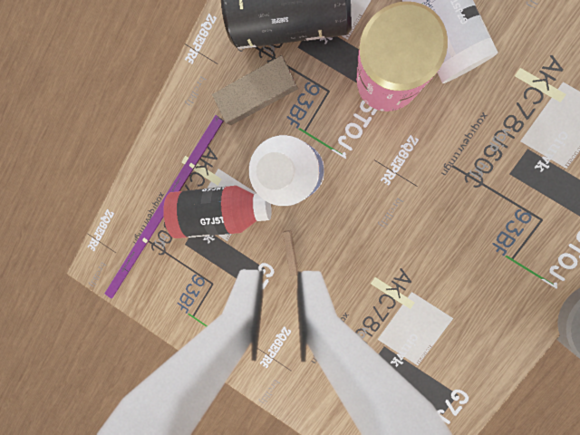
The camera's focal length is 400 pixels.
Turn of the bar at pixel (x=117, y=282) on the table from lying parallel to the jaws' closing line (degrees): 56°
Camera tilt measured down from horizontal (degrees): 79°
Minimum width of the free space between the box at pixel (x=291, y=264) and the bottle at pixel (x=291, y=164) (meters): 0.04 meters
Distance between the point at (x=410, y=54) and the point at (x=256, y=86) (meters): 0.17 meters
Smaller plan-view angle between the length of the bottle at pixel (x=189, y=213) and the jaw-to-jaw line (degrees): 7°
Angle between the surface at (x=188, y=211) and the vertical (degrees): 80°
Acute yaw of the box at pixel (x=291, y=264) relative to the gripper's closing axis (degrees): 79°
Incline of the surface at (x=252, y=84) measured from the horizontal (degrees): 0°
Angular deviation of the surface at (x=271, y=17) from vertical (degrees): 55°
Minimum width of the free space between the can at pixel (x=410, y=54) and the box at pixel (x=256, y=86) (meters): 0.06 meters
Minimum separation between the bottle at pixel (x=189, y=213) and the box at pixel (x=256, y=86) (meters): 0.07 meters
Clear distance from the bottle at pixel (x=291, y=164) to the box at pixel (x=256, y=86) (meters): 0.05 meters
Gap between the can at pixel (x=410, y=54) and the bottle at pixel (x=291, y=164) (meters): 0.07 meters
